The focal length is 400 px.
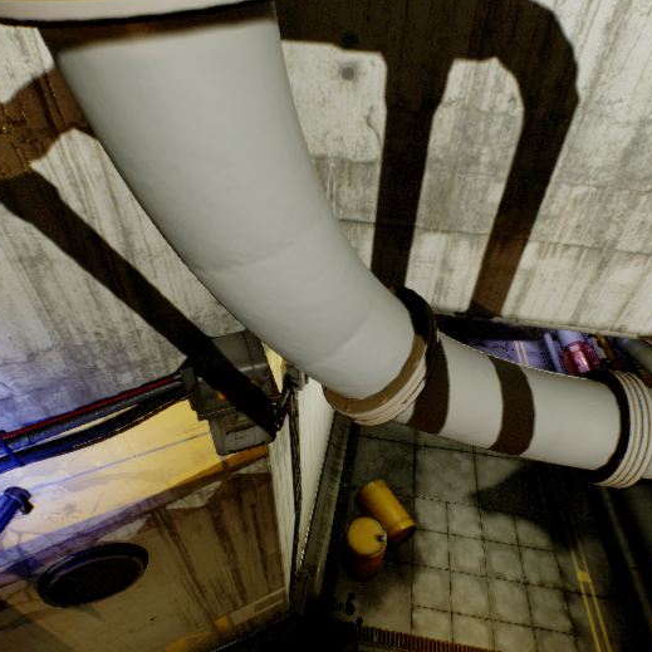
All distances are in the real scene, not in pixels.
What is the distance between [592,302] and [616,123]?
34.5 inches

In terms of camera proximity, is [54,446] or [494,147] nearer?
[494,147]

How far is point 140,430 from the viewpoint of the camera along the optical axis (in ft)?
9.58

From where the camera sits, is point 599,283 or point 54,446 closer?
point 599,283

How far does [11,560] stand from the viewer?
313 cm

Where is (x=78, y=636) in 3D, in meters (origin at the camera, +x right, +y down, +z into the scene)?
(-2.57, 3.24, 4.14)

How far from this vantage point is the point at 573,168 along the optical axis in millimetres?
1766

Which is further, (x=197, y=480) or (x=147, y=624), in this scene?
(x=147, y=624)

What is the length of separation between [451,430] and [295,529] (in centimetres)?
475

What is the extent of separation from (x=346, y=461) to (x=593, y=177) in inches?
352

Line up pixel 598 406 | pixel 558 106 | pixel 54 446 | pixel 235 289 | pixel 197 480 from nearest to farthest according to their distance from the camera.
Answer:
pixel 235 289, pixel 558 106, pixel 598 406, pixel 54 446, pixel 197 480

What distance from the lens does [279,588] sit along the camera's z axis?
5671 millimetres

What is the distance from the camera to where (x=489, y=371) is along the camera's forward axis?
192cm

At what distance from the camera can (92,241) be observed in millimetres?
2109

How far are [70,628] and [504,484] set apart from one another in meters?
8.69

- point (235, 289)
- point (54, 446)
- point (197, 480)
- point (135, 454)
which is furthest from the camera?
point (197, 480)

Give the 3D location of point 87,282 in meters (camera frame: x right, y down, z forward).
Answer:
(-1.25, -0.22, 2.21)

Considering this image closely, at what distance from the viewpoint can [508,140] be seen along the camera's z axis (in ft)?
5.76

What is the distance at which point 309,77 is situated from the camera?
1776 millimetres

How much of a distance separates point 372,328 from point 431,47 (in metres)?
1.14

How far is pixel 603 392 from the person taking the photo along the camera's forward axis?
2.03 m

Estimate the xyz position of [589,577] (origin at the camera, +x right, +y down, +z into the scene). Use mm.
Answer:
(5382, 5121, 7595)

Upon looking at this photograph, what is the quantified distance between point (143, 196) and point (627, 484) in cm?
249
